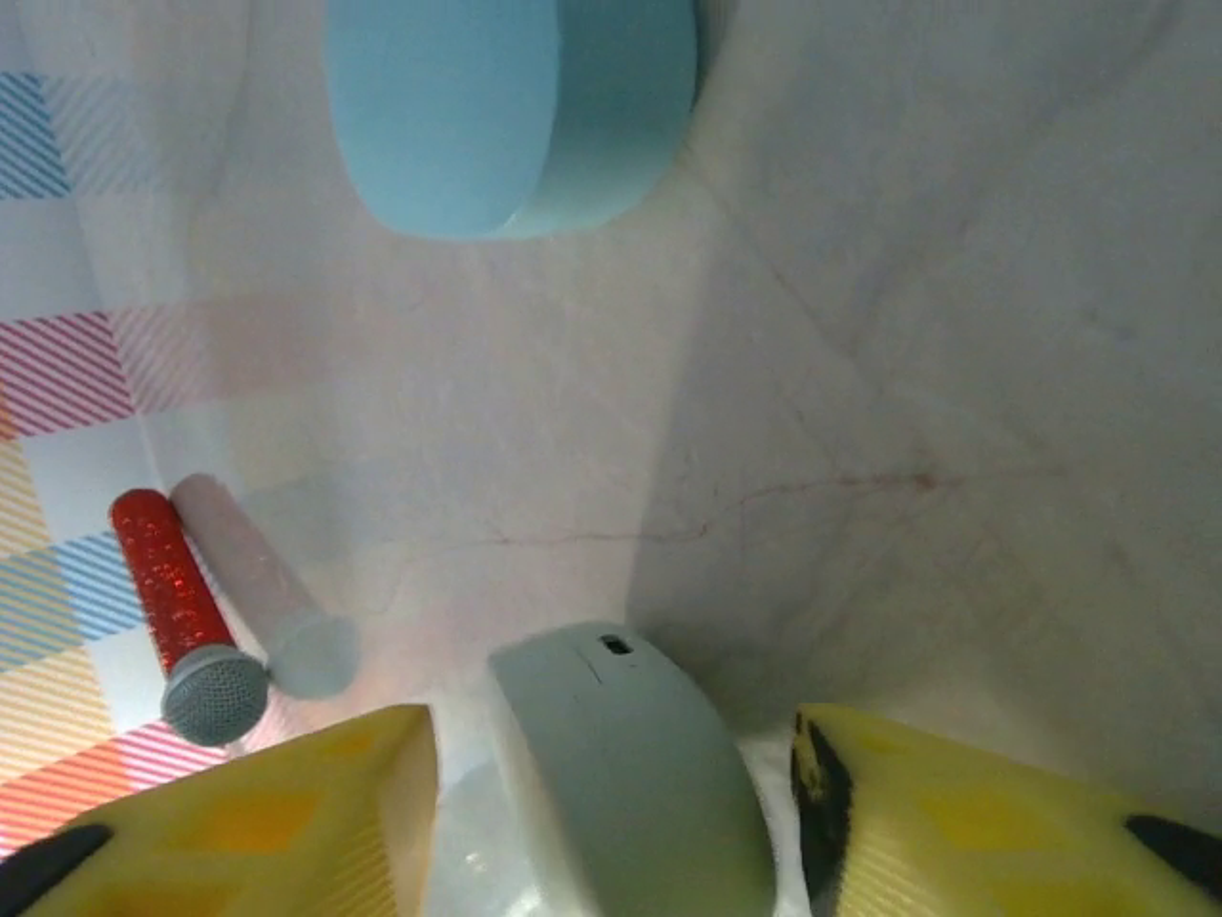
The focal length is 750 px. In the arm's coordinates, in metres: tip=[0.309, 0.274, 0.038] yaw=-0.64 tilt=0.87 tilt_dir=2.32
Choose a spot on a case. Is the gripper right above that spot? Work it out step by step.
Case: pixel (615, 784)
Where the gripper would land: (614, 744)
Gap right in the picture ≈ 0.003 m
Gap up in the picture ≈ -0.003 m
Picture right, in the arm's axes = (cos(yaw), sin(yaw)) = (cos(-0.64), sin(-0.64)) = (0.802, -0.597)
Picture up, in the arm's axes = (-sin(yaw), cos(yaw)) = (0.597, 0.802)
Move = gap right * picture right + gap up * picture up = 0.003 * (0.802, -0.597) + (-0.003) * (0.597, 0.802) = (0.001, -0.004) m
Target = tip + move = (0.309, 0.274) + (0.001, -0.004) = (0.310, 0.270) m
Length of the move = sqrt(0.001^2 + (-0.004)^2) = 0.004 m
Lined up (within 0.02 m)? 0.004 < 0.02, so yes
